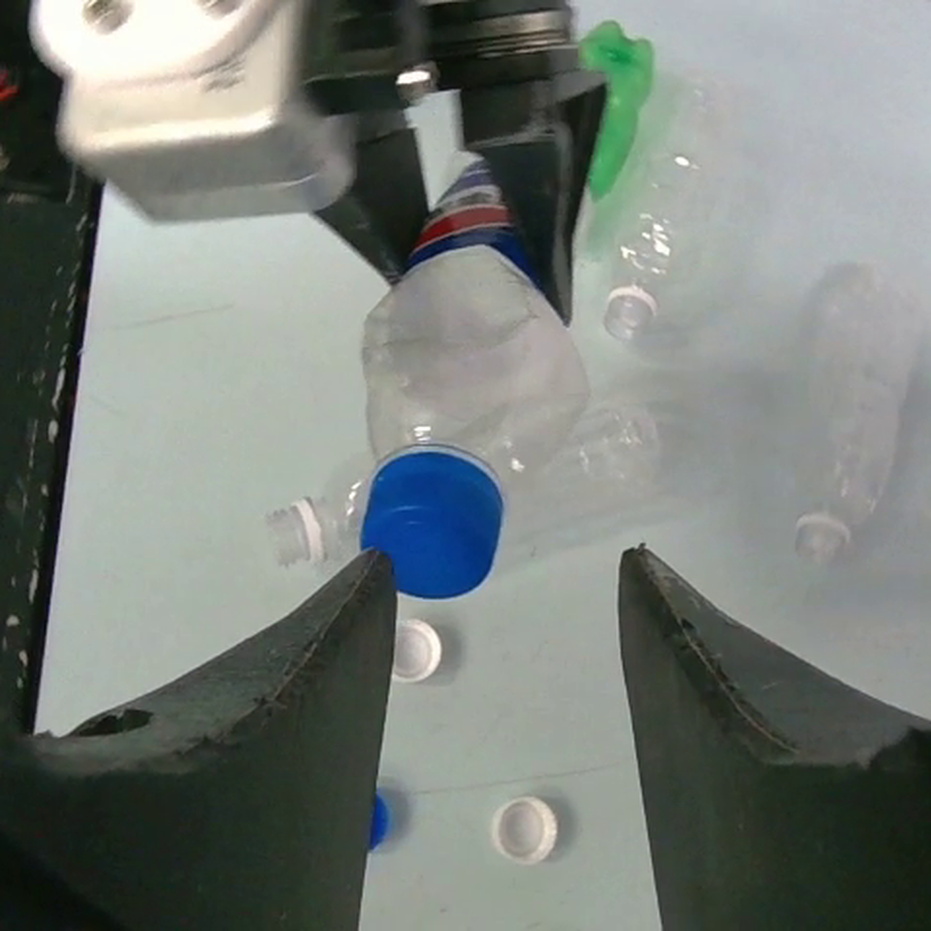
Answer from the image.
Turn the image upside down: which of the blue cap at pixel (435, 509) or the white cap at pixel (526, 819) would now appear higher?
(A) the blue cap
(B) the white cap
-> B
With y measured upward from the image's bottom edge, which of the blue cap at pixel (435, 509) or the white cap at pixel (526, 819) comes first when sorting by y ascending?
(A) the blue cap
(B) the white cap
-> B
